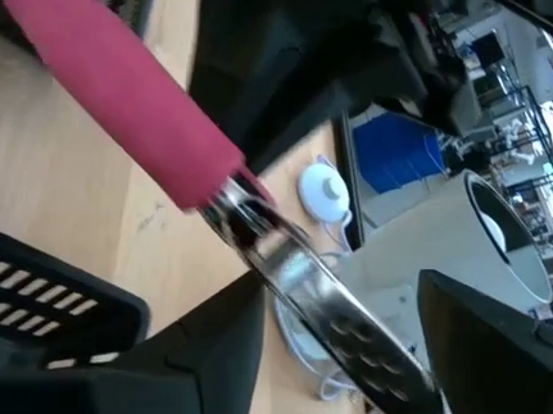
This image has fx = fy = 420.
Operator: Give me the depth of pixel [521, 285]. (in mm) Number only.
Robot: 249
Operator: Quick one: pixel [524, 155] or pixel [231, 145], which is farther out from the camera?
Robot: pixel [524, 155]
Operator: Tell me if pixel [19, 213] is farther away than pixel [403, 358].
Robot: Yes.
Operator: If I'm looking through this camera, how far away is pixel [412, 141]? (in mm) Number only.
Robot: 2481
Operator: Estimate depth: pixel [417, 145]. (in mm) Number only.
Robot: 2456
